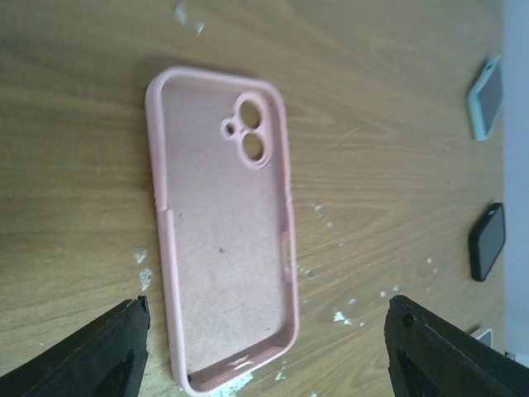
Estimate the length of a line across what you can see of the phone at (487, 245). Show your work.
Real size ≈ 10.3 cm
Edges: (487, 208), (487, 275)
Apparent size = 275 - 208 = 67 px
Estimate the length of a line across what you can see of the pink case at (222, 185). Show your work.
Real size ≈ 15.2 cm
Edges: (211, 72), (241, 374)
Apparent size = sqrt((241 - 211)^2 + (374 - 72)^2) = 303 px
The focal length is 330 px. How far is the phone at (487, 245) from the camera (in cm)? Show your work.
Distance from the camera = focal length * real size / apparent size = 330 * 10.3 / 67 = 50.7 cm
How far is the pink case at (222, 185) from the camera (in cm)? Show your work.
Distance from the camera = focal length * real size / apparent size = 330 * 15.2 / 303 = 16.6 cm
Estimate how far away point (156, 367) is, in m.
0.145
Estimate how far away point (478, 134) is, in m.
0.453
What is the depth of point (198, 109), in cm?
15.7
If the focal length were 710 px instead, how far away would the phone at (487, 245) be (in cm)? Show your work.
Distance from the camera = focal length * real size / apparent size = 710 * 10.3 / 67 = 109.1 cm
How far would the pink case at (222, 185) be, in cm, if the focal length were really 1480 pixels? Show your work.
Distance from the camera = focal length * real size / apparent size = 1480 * 15.2 / 303 = 74.2 cm
